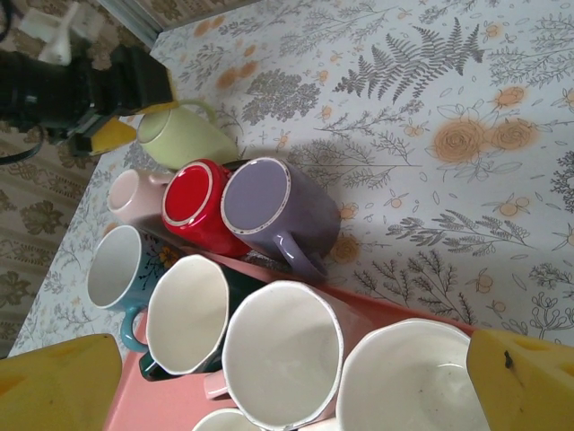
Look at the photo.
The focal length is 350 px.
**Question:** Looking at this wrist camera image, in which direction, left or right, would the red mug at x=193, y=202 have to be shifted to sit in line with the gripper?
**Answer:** Right

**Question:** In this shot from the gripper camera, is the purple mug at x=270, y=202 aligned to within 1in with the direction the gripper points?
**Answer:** No

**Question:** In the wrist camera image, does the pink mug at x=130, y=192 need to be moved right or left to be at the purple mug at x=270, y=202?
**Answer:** Right

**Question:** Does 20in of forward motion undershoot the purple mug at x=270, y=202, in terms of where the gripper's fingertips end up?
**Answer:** No

